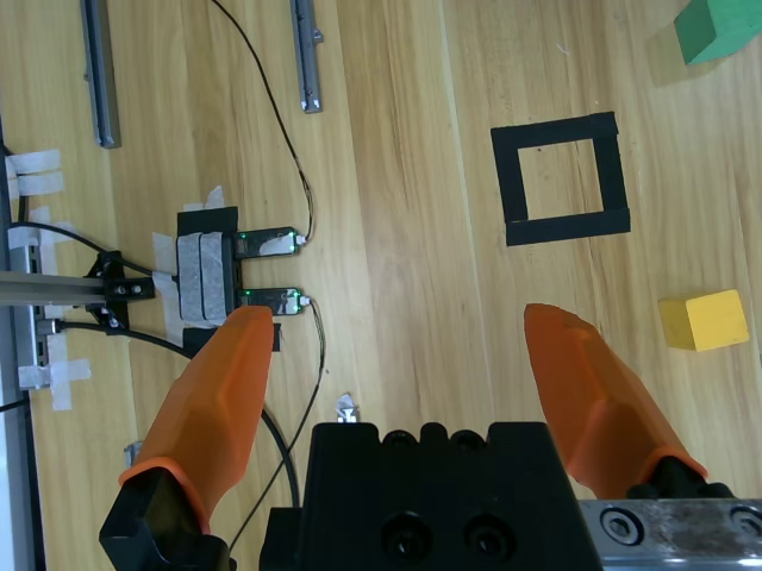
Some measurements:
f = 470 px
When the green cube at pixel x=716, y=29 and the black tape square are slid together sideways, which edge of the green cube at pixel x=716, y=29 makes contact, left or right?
left
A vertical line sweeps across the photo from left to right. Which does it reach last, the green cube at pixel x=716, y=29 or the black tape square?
the green cube
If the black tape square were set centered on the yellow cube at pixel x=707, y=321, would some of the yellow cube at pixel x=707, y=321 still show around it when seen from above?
no
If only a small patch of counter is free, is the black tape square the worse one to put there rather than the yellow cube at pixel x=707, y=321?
yes
